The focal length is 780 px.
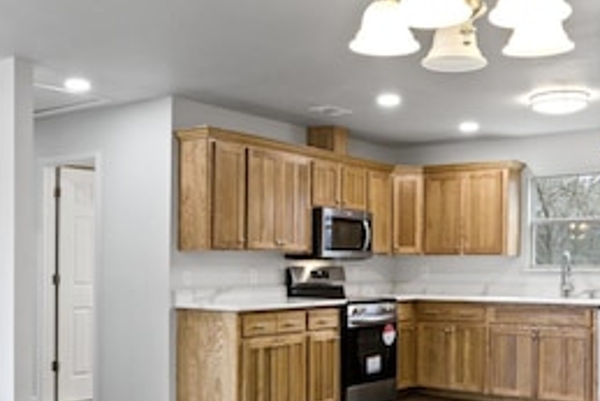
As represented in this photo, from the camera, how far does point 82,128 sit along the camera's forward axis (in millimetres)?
6551

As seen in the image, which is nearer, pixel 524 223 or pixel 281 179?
pixel 281 179

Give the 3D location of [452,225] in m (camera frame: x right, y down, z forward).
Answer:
(1.52, 0.26, 7.62)

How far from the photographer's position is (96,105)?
20.7 ft

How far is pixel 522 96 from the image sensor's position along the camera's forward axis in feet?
18.8

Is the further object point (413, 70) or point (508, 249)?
point (508, 249)

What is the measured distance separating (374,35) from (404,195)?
5686mm

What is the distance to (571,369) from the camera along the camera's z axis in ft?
21.0

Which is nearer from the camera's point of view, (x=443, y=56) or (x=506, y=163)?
(x=443, y=56)

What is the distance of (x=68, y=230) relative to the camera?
7.01 m

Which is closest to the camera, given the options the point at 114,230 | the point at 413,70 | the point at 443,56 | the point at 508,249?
the point at 443,56

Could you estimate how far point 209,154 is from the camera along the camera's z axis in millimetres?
5715

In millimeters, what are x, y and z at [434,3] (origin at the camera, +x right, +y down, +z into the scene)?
(331, -473, 1933)

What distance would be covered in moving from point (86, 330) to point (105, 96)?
2.28 m

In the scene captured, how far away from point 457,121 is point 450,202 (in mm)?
1121

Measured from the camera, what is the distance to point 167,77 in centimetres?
532

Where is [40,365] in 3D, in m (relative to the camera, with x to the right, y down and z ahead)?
(-2.25, 1.45, 6.85)

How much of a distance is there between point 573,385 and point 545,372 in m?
0.26

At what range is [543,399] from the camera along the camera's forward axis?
6.52 m

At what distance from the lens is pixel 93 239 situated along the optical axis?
22.0ft

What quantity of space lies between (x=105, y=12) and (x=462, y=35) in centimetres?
237

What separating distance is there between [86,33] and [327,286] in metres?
3.38

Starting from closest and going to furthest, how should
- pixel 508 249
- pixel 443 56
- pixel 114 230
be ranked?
pixel 443 56 → pixel 114 230 → pixel 508 249
